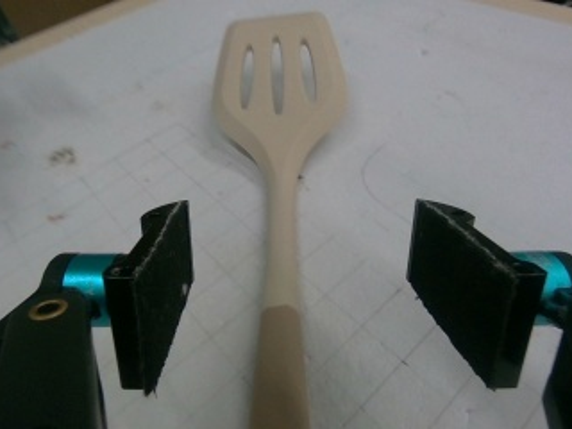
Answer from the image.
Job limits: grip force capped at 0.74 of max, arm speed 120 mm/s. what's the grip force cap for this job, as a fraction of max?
0.74 of max
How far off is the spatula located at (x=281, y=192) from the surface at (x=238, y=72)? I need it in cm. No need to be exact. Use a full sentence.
The segment joining the surface at (x=238, y=72) and the spatula located at (x=281, y=192) has a length of 8 centimeters.
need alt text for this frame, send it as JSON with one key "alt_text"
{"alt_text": "Beige slotted spatula on a white surface with faint grid lines, seen between two black gripper jaws."}
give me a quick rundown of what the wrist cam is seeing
A beige slotted spatula lies on a white work surface marked with faint grid lines and a few stains. Its head points away from the camera and its darker tan handle runs off the bottom of the frame. Black gripper fingers with teal cylindrical parts are visible on the left and right.
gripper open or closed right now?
Open
